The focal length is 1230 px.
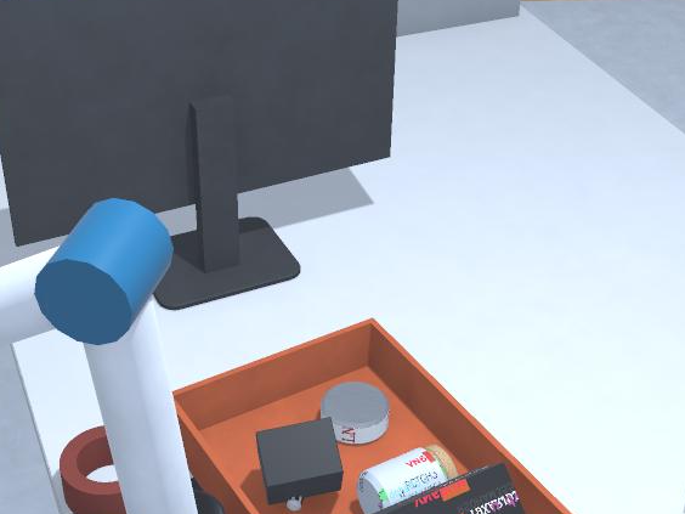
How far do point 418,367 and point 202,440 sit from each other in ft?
0.95

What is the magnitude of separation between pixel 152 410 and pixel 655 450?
34.37 inches

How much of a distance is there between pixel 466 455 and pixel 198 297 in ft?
1.56

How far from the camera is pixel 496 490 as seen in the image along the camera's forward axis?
133.1 cm

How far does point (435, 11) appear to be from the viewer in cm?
247.0

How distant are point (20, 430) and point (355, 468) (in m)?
1.19

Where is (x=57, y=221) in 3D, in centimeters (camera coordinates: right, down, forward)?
(-38.8, -4.8, 165.6)

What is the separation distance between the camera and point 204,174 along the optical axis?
169.0 centimetres

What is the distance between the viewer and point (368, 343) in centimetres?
161.2

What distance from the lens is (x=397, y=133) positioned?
2.15 meters

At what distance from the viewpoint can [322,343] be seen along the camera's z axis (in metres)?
1.56

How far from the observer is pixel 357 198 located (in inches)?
77.81

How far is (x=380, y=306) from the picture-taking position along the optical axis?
68.74 inches

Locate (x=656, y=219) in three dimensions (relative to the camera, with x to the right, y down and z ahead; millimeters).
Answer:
(489, -59, 1943)

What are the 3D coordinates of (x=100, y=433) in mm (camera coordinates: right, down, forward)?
(-289, 210, 1453)

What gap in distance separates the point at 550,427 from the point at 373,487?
0.30 metres

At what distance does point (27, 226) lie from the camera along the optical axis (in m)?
1.64
